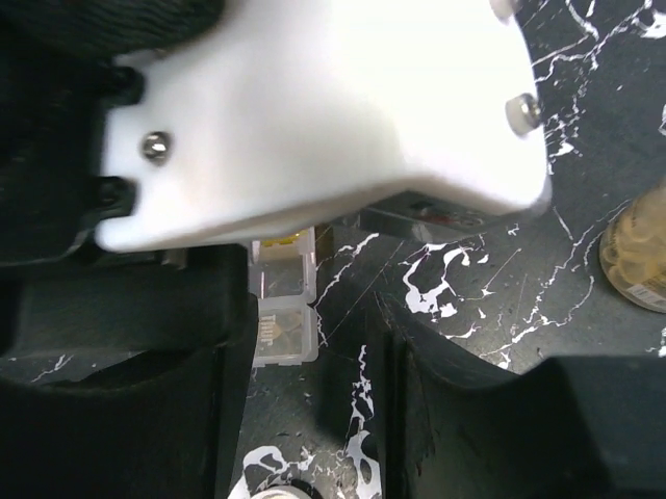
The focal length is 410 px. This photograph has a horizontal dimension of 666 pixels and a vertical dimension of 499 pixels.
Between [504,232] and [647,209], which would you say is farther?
[504,232]

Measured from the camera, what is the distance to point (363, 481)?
0.181m

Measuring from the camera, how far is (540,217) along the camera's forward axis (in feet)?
0.648

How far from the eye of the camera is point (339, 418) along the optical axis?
0.192 meters

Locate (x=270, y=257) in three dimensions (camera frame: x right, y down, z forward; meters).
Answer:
(-0.035, 0.002, 0.223)

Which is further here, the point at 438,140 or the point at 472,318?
the point at 472,318

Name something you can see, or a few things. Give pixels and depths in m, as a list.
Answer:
- golden-amber bottle (635, 260): 0.157 m
- pill box (281, 317): 0.191 m

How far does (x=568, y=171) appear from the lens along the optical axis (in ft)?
0.660

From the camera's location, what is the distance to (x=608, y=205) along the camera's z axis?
7.55 inches

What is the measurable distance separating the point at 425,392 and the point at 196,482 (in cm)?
4.9

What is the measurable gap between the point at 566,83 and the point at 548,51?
0.077ft

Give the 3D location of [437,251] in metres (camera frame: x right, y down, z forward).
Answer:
(0.052, -0.001, 0.205)

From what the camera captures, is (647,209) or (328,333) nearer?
(647,209)

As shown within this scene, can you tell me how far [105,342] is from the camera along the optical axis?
84mm

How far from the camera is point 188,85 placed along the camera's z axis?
0.201 feet

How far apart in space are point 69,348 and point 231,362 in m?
0.037

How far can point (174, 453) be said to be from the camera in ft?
0.220

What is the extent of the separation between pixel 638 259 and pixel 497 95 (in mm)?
140
